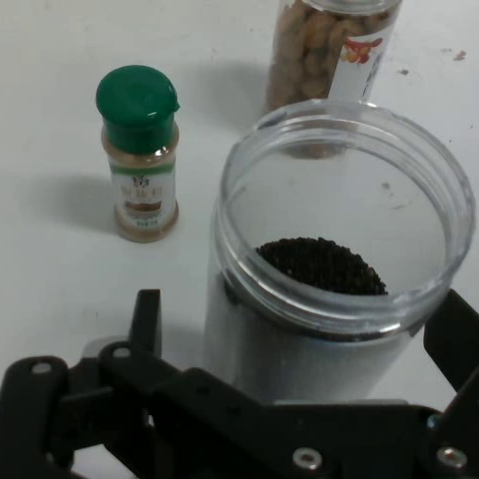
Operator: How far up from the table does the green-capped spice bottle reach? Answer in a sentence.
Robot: In this pose, the height of the green-capped spice bottle is 4.0 in.
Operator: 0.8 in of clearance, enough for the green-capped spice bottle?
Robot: No.
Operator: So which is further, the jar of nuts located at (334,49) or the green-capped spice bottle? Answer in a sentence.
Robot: Of the jar of nuts located at (334,49) and the green-capped spice bottle, the one farther from the camera is the jar of nuts.
